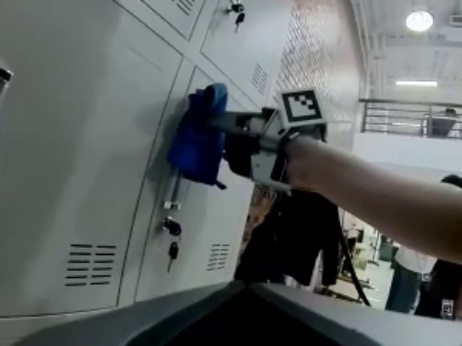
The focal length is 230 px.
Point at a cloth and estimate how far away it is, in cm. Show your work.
Pixel: (202, 136)
Edges: (195, 181), (198, 90)
Apparent size = sqrt((198 - 195)^2 + (181 - 90)^2) = 91 px
Real size: about 14.5 cm
Depth = focal length * real size / apparent size = 230 * 14.5 / 91 = 36.6 cm
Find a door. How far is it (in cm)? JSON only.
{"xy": [60, 165], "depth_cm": 23.0}
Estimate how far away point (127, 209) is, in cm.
31.3
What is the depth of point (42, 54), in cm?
19.0
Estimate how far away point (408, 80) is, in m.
4.582
